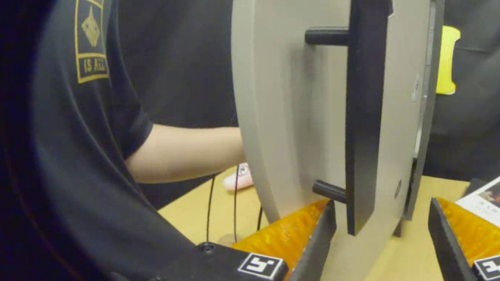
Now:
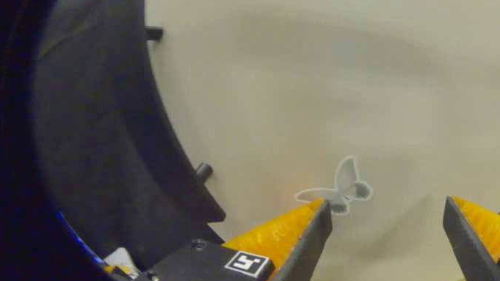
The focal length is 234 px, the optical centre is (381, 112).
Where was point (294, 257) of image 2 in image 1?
on the gripper
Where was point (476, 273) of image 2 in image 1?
on the gripper
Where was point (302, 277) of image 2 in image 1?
on the gripper
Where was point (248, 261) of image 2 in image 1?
on the gripper
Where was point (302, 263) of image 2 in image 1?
on the gripper
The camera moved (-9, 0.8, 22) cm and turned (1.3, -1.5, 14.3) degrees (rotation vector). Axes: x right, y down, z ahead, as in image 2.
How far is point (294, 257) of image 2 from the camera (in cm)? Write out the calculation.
In image 1: it moves with the camera, so can't triangulate
Depth ≈ 7.6 cm
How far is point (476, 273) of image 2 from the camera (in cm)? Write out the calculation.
In image 1: it moves with the camera, so can't triangulate
Depth ≈ 7.3 cm
